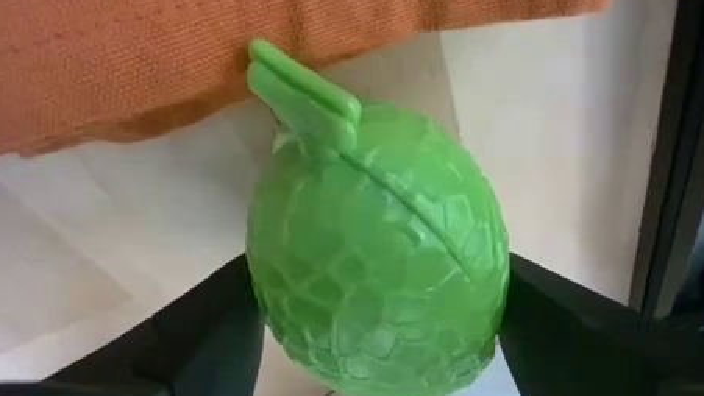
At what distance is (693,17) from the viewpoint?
112 mm

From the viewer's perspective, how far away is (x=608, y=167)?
145mm

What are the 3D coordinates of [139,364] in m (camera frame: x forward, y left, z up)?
(0.061, 0.025, -0.020)

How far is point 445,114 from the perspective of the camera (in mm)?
116

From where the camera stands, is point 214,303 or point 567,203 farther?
point 567,203

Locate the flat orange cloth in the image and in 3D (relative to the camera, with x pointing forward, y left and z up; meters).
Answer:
[158, 2], at (0.067, 0.026, 0.026)

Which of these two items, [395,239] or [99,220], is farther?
[99,220]

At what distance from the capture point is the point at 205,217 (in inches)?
4.60

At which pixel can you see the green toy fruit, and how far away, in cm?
(376, 267), 7.6 cm

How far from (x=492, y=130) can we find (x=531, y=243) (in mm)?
54

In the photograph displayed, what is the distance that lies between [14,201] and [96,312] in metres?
0.039

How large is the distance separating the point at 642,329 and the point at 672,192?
0.094 metres

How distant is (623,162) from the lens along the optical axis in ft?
0.477

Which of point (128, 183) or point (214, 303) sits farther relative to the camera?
point (128, 183)

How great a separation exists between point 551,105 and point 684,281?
82mm

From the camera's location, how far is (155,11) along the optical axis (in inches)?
2.65

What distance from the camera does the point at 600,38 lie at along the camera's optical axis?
0.114m

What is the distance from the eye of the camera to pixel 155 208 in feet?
0.365

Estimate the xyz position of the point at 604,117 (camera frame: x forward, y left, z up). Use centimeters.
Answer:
(13.1, -6.5, 2.1)
